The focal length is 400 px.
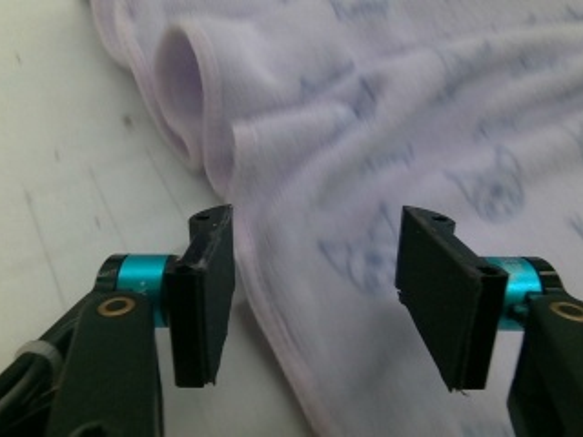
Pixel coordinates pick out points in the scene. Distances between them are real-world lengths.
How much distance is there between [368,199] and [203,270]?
68 millimetres

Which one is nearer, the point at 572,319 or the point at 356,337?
the point at 572,319

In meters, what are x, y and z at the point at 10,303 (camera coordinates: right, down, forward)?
(-0.075, 0.023, 0.103)

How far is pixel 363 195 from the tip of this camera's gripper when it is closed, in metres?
0.024

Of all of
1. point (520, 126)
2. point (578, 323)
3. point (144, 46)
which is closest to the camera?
point (578, 323)

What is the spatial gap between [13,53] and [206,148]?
10.6 cm

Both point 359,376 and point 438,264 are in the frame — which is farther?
point 359,376

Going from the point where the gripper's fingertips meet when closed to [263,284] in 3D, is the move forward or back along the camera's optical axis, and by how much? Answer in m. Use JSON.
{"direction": "back", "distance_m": 0.021}

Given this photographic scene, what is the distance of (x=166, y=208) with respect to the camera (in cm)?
12.5

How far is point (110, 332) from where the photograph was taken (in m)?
0.060

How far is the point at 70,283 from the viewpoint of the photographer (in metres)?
0.108

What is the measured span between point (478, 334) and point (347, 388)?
4.3 centimetres

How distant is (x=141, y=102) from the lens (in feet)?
0.488

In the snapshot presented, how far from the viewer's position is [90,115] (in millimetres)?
142

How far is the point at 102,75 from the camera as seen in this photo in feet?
0.507

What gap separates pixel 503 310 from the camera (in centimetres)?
7.5

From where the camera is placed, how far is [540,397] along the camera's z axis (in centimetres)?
6.6

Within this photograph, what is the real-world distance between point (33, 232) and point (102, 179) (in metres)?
0.026

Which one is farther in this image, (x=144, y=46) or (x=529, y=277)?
(x=144, y=46)

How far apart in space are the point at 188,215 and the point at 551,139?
0.151 m

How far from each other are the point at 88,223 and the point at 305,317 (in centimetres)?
7.4

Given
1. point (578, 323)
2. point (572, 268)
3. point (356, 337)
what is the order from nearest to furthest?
point (578, 323)
point (356, 337)
point (572, 268)

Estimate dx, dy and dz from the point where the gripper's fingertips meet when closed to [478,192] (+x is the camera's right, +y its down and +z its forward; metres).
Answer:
(0.058, -0.017, 0.024)

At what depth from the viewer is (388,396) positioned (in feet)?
0.340

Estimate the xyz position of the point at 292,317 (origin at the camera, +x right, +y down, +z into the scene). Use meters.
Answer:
(0.000, 0.023, 0.090)

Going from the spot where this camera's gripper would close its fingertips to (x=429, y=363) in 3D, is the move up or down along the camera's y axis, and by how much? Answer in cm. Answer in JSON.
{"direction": "down", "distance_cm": 2.6}

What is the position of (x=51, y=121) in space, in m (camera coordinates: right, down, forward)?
(-0.086, -0.035, 0.138)
